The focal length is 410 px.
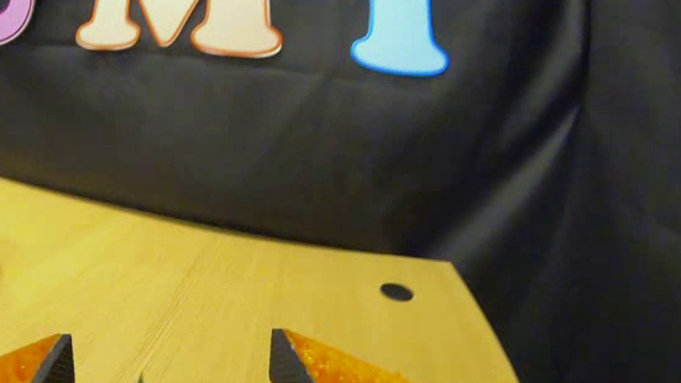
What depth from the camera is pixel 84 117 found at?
1.998 ft

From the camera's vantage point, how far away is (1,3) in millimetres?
487

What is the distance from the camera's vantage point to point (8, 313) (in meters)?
0.318

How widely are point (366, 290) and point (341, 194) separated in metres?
0.204

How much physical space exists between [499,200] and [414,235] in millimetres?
209

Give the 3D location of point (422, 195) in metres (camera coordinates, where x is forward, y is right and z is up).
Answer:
(0.752, 0.159, -0.011)

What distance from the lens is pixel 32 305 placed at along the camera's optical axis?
1.149 ft

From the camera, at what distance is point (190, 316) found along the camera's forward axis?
448 mm

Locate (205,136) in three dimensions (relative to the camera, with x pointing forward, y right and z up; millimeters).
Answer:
(657, -233, 110)

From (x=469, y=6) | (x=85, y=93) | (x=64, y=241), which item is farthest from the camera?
(x=469, y=6)

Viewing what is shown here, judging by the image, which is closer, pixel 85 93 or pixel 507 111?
pixel 85 93

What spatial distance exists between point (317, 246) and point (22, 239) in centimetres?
51.7

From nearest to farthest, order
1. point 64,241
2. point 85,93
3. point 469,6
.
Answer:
point 64,241 → point 85,93 → point 469,6

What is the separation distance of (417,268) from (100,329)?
55.0 cm

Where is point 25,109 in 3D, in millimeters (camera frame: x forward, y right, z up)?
(574, -600, 184)

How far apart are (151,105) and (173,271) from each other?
0.339m

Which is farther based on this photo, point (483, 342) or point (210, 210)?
point (210, 210)

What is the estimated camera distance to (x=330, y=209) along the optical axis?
729 mm

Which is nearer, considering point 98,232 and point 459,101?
point 98,232

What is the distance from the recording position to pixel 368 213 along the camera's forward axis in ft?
2.433

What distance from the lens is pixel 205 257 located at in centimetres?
59.2

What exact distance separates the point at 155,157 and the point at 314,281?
0.377 meters

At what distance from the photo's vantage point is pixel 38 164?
2.039 ft
